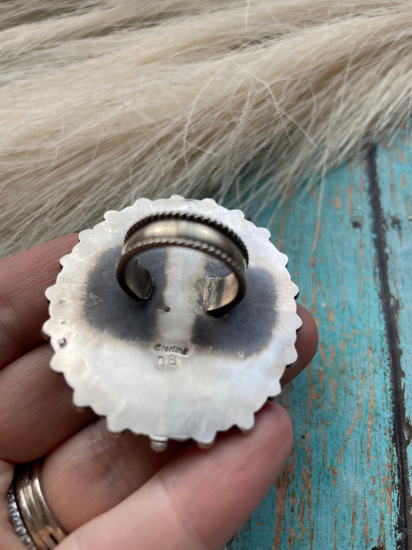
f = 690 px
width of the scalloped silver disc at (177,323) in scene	4.2 centimeters
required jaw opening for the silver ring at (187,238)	2.0 centimeters
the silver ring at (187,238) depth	11.0 centimeters
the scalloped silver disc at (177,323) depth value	12.0 centimeters
